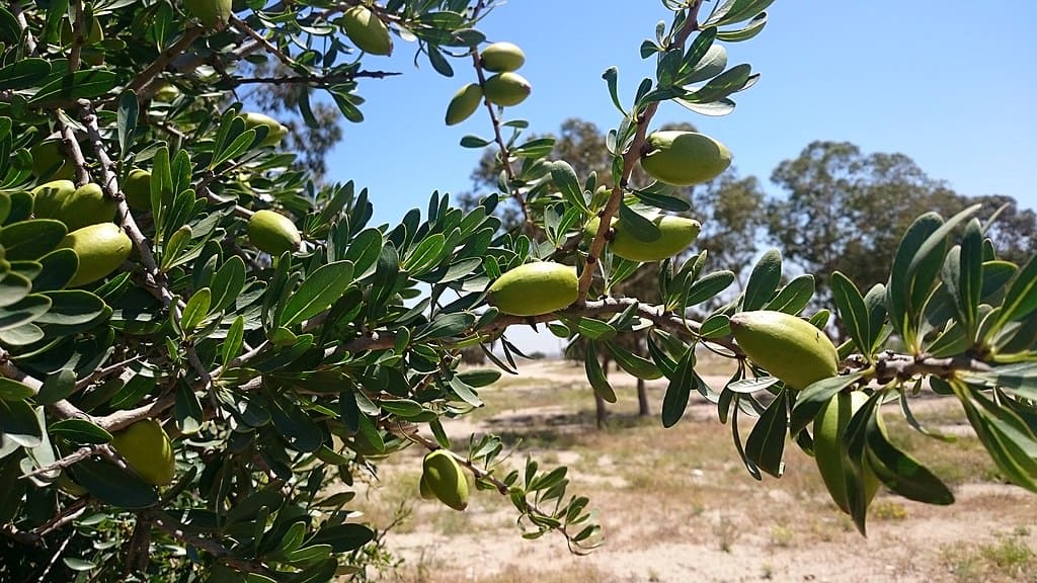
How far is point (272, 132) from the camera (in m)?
0.434
